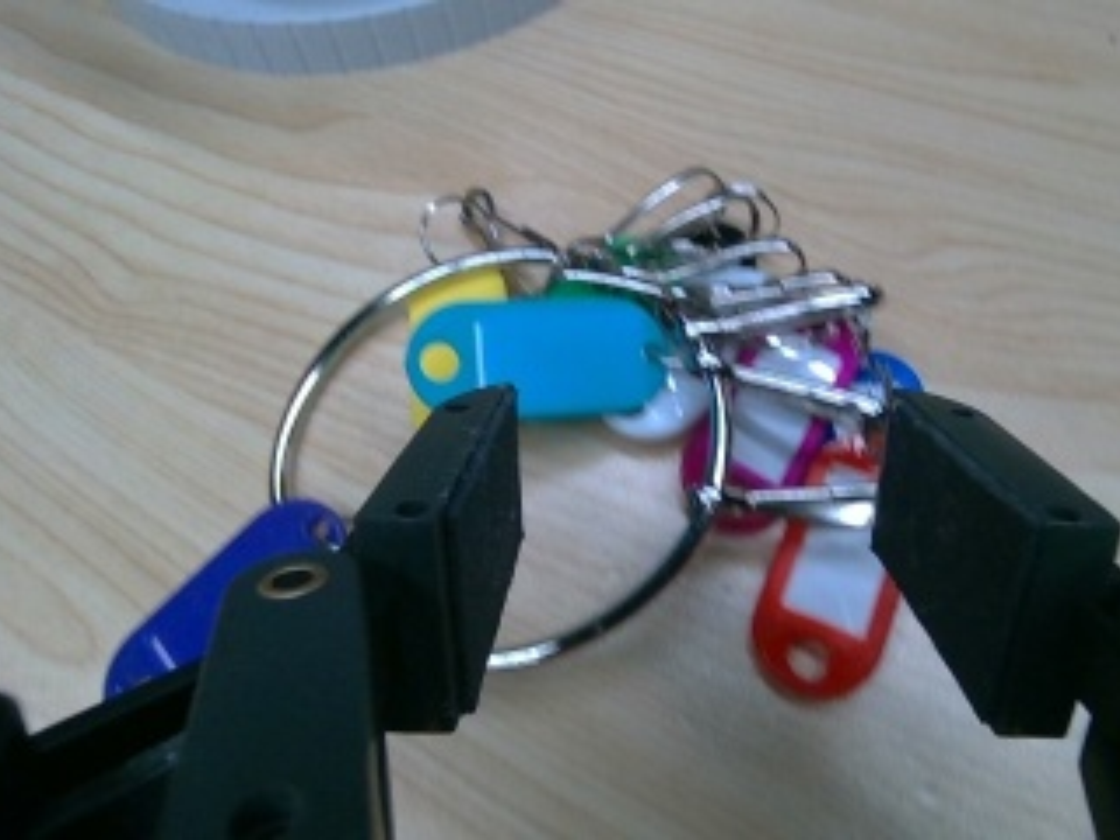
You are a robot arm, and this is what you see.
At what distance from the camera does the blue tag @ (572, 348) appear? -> Around 5.5in.
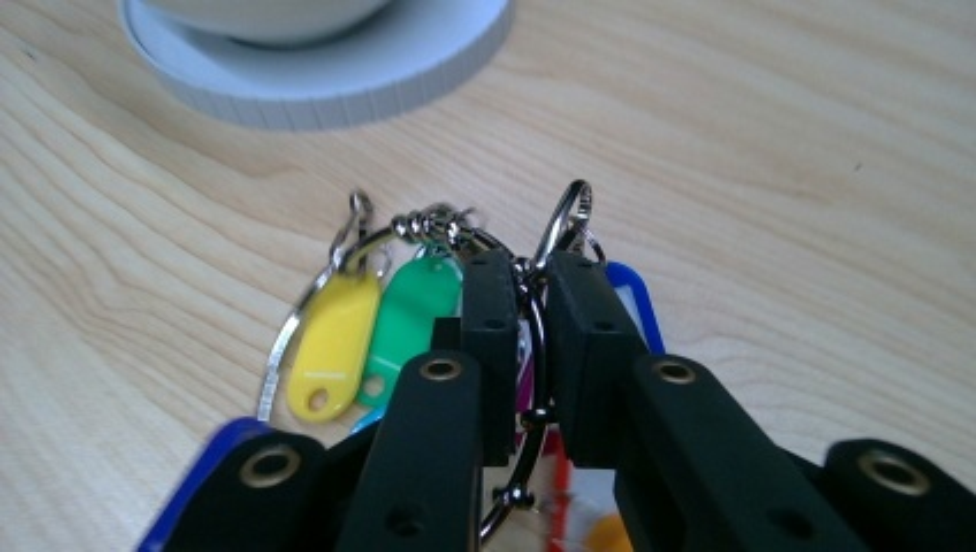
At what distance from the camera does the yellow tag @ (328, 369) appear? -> Around 5.6in.
